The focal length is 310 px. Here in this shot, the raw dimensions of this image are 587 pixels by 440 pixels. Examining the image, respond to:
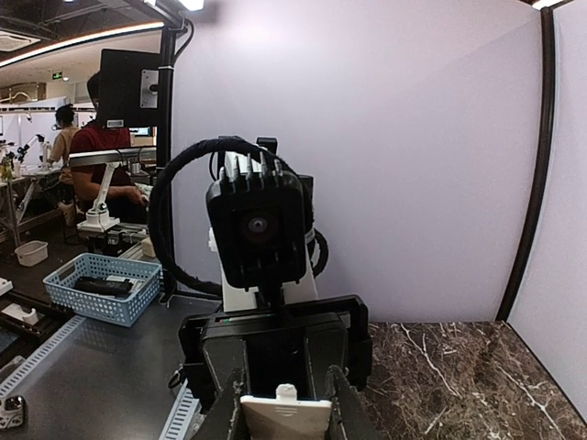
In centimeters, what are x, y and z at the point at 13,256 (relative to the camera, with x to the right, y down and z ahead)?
(-269.2, 35.1, 229.3)

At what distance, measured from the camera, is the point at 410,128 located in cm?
69.1

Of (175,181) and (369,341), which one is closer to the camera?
(369,341)

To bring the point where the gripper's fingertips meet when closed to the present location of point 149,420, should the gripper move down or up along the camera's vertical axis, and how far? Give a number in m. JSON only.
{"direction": "down", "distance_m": 0.289}

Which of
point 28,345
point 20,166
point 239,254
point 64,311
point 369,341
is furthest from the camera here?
point 20,166

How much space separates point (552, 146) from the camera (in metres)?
0.637

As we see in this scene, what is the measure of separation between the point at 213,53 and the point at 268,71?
0.145 m

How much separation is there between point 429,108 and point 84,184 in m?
1.487

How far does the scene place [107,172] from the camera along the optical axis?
116.3 centimetres

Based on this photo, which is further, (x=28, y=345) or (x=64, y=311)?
(x=64, y=311)

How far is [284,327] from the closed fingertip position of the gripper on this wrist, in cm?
5.0

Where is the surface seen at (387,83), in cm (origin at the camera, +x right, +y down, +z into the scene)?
(24.1, -32.1, 66.4)

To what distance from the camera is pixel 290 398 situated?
7.2 centimetres

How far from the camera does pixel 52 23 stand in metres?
3.405

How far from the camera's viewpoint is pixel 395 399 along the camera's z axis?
0.517m

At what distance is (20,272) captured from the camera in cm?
205.8

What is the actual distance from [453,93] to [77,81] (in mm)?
5348

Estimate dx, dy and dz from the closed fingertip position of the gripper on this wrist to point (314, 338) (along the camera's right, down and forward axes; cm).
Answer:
(1.3, 0.2, 4.3)

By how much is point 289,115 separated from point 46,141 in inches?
141.68

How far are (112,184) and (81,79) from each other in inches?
162.51

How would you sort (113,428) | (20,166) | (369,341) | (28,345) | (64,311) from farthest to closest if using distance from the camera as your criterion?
1. (20,166)
2. (64,311)
3. (28,345)
4. (113,428)
5. (369,341)

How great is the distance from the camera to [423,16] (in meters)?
0.606

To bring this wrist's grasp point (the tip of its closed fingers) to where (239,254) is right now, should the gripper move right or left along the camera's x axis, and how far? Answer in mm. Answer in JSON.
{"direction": "left", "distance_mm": 19}

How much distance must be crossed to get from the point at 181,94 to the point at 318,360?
29.15 inches

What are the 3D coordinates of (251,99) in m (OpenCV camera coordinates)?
(-0.078, -0.284, 0.697)

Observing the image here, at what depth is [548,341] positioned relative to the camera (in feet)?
1.894
